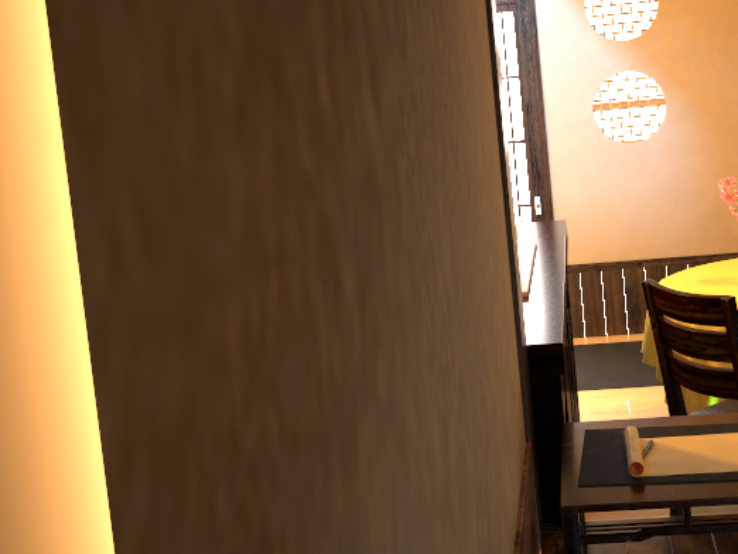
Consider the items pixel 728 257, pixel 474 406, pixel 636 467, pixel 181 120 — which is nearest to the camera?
pixel 181 120

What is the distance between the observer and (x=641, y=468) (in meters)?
3.08

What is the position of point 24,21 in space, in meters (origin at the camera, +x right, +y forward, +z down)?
(-0.18, 0.67, -0.14)

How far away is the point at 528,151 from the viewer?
7.26m

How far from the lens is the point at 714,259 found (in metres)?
7.20

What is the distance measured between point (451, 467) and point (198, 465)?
1136mm

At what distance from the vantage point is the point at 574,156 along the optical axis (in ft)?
23.6

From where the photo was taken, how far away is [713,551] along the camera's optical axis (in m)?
3.38

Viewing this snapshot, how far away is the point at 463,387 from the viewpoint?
6.65ft

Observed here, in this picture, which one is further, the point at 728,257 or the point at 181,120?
the point at 728,257

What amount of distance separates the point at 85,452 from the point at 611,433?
279 cm

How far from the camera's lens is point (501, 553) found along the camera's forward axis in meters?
2.48

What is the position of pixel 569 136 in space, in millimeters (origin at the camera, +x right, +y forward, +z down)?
(1161, 7189, -814)

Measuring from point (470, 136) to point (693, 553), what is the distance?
59.6 inches

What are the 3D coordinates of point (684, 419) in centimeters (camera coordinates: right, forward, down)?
(86, 342, 39)

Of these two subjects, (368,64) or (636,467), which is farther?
(636,467)

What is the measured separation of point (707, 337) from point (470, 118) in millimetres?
1874

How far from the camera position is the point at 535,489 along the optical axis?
11.5 feet

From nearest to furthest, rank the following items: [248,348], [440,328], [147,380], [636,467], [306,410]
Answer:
[147,380]
[248,348]
[306,410]
[440,328]
[636,467]

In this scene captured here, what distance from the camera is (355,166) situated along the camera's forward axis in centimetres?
123

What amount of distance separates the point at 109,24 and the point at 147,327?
151 millimetres

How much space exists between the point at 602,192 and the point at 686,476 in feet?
14.3

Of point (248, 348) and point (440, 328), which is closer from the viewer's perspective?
point (248, 348)
